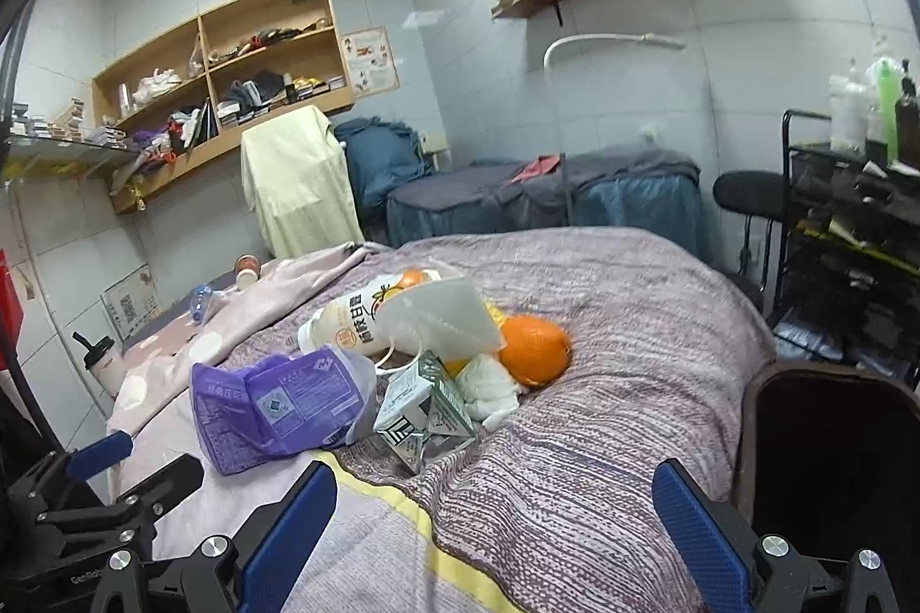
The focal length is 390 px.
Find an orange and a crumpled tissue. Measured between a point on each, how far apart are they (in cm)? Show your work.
Orange: at (535, 342), depth ≈ 30.1 cm
Crumpled tissue: at (491, 390), depth ≈ 29.9 cm
Gap across the image ≈ 5.0 cm
Depth gap = 30.1 - 29.9 = 0.2 cm
Total distance = sqrt(gap across the image^2 + depth gap^2) = sqrt(5.0^2 + 0.2^2) = 5.0 cm
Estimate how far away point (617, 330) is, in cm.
29.0
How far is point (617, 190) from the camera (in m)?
0.881
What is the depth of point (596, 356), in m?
0.281
